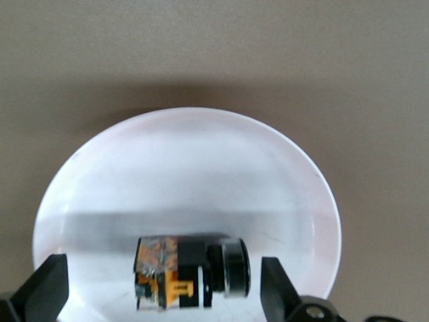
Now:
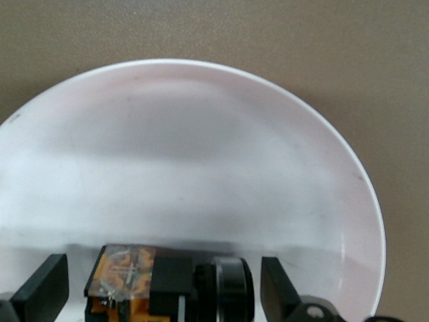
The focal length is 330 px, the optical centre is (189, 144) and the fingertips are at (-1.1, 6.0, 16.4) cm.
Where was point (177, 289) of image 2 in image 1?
[196, 263]
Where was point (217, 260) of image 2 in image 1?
[222, 241]
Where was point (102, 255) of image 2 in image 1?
[140, 244]
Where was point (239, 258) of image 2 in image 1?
[237, 239]
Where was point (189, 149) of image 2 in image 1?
[195, 164]
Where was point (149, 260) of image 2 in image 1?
[173, 245]
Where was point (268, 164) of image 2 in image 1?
[252, 169]
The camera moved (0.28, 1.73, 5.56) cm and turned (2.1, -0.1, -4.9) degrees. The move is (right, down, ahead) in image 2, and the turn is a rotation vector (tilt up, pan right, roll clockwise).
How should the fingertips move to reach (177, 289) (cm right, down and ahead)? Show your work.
Match in image 1: (196, 263)
Lens distortion: small, but there's too little parallax to triangulate reliably
Depth ≈ 12.7 cm
Right of the camera = (x - centre x) * depth / focal length = (177 - 189) * 12.7 / 330 = -0.5 cm
Down from the camera = (y - centre y) * depth / focal length = (289 - 144) * 12.7 / 330 = 5.6 cm
Offset = (right, down, depth) - fingertips = (-0.5, 5.6, 12.7) - (-1.1, 6.0, 16.4) = (0.6, -0.4, -3.7) cm
Is that point where the fingertips would close? maybe
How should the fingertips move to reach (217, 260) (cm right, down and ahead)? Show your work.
Match in image 1: (222, 241)
Lens distortion: small
Corrected for the turn = (222, 241) rotated by (-2.1, 0.1, 4.9) degrees = (214, 257)
Disparity in x = 214 - 217 = -3 px, too small to triangulate
Depth ≈ 14.5 cm
Right of the camera = (x - centre x) * depth / focal length = (217 - 189) * 14.5 / 330 = 1.2 cm
Down from the camera = (y - centre y) * depth / focal length = (260 - 144) * 14.5 / 330 = 5.1 cm
Offset = (right, down, depth) - fingertips = (1.2, 5.1, 14.5) - (-1.1, 6.0, 16.4) = (2.3, -0.9, -1.9) cm
Is that point where the fingertips would close? maybe
